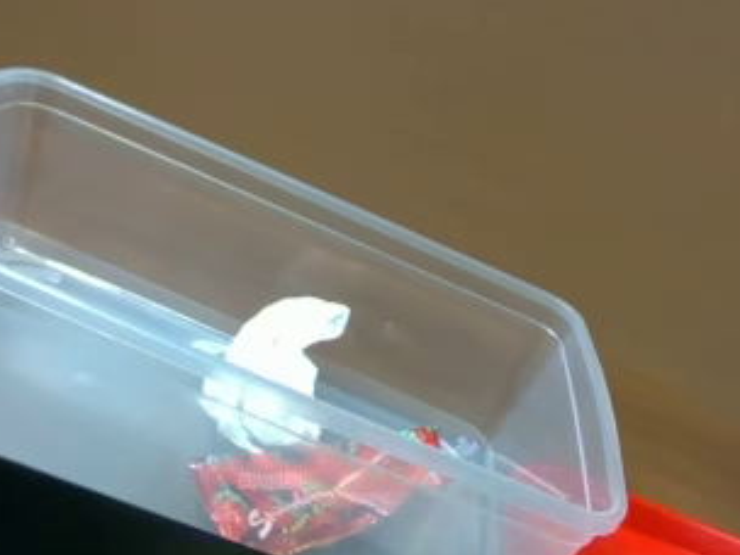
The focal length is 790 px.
(1) Suppose the picture is drawn on a screen starting at its bottom row. Which shows up first, the white tissue or the red wrapper?
(A) the white tissue
(B) the red wrapper
Solution: (B)
(2) In a top-to-bottom list of what's in the photo, would the white tissue be placed ahead of the red wrapper?
(A) no
(B) yes
Solution: (B)
